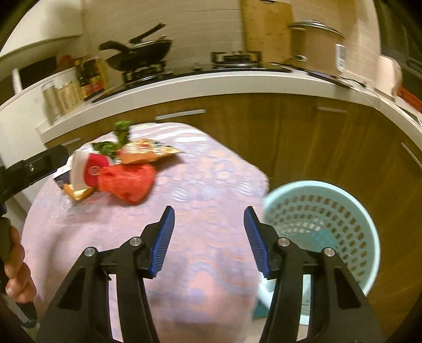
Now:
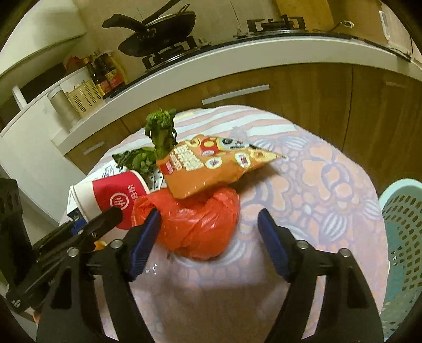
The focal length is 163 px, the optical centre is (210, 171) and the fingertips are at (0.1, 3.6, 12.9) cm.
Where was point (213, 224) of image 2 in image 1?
[140, 179]
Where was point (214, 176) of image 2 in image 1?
[141, 157]
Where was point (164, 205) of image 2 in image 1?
[117, 172]
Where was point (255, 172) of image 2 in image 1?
[169, 161]
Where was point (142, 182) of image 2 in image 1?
[107, 160]
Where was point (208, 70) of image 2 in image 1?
[163, 95]
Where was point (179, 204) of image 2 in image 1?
[125, 170]
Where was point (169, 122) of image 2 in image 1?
[127, 127]
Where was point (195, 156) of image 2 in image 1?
[136, 148]
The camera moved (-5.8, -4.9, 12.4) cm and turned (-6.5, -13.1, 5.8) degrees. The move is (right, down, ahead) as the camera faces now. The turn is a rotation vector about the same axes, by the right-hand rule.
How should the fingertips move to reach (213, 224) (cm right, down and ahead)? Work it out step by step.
Match in image 1: (140, 179)
Lens distortion: small
With the camera's turn undone = (140, 179) rotated by (6.5, 13.1, -5.8) degrees = (181, 165)
Shift in y = 165 - 224 = -59 px
Pixels from centre = 165 - 171 = -6 px
Depth = (focal length * move down - pixels from centre * move ahead) / shift = (163 * (-4.9) - (-6) * 12.4) / (-59) = (-798.7 - (-74.4)) / (-59) = -724.3 / (-59) = 12.3 cm
Right of the camera = (x - centre x) * depth / focal length = (213 - 210) * 12.3 / 163 = 0.2 cm
Down from the camera = (y - centre y) * depth / focal length = (224 - 171) * 12.3 / 163 = 4.0 cm
Offset = (right, down, depth) - fingertips = (0.2, 4.0, 12.3) - (0.1, 3.6, 12.9) = (0.1, 0.4, -0.6) cm
Would closing now pinch that exact spot? yes
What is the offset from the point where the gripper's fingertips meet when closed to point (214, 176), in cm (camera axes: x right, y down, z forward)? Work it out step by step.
Match in image 1: (141, 157)
Lens distortion: too large to triangulate
Depth by eye: about 12.7 cm
Right of the camera = (x - centre x) * depth / focal length = (214 - 210) * 12.7 / 163 = 0.3 cm
Down from the camera = (y - centre y) * depth / focal length = (176 - 171) * 12.7 / 163 = 0.4 cm
Offset = (right, down, depth) - fingertips = (0.3, 0.4, 12.7) - (0.1, 3.6, 12.9) = (0.2, -3.2, -0.2) cm
Would closing now pinch that exact spot? no
